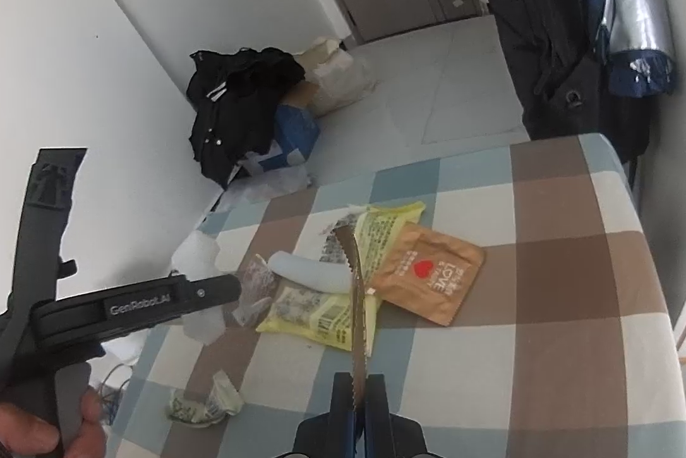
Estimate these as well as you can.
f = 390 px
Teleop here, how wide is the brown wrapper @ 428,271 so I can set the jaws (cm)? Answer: 6.1 cm
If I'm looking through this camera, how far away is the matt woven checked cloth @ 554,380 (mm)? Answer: 182 mm
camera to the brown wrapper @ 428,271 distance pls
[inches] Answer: 9.9 in
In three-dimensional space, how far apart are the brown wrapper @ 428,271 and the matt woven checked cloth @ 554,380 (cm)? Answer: 10.8 cm
